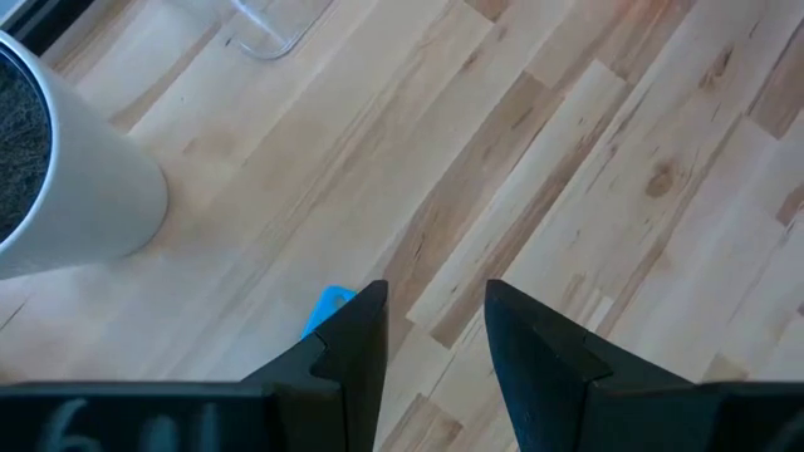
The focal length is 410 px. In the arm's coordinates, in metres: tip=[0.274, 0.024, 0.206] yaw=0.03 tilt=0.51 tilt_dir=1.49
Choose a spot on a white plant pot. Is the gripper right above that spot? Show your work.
White plant pot: at (96, 214)
Spot straight below the gripper: (401, 296)
Offset right in the picture: about -0.178 m
Offset up in the picture: about 0.045 m
Picture right, in the arm's axes = (cos(yaw), sin(yaw)) = (cos(0.03), sin(0.03)) = (1.000, 0.030)
Picture up, in the arm's axes = (-sin(yaw), cos(yaw)) = (-0.030, 1.000)
Move = offset right * picture right + offset up * picture up = -0.178 * (1.000, 0.030) + 0.045 * (-0.030, 1.000) = (-0.179, 0.040) m
Target = tip + move = (0.274, 0.024) + (-0.179, 0.040) = (0.095, 0.064) m
Length of the move = sqrt((-0.179)^2 + 0.040^2) = 0.183 m
Lined up (within 0.02 m)? 0.183 >= 0.02, so no
